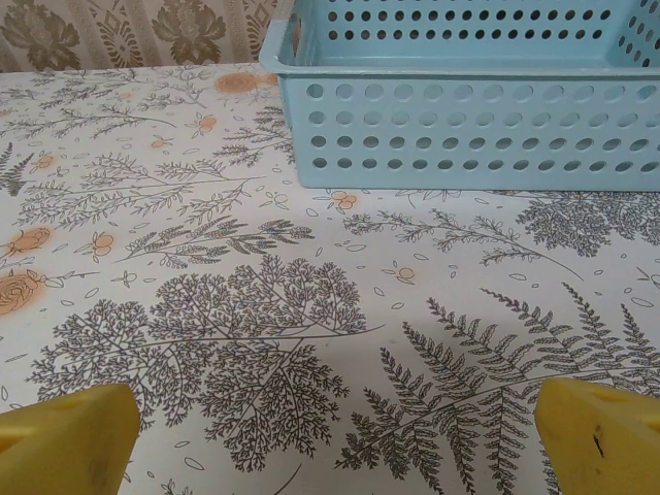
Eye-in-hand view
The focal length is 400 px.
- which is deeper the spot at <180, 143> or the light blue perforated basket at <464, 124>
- The spot at <180, 143>.
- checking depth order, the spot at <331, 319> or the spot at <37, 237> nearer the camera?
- The spot at <331, 319>.
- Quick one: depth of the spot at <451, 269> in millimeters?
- 216 mm.
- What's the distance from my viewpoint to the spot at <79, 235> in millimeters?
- 238 mm.
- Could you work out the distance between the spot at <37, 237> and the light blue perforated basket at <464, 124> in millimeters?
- 255 mm.
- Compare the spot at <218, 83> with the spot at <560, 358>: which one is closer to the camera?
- The spot at <560, 358>.
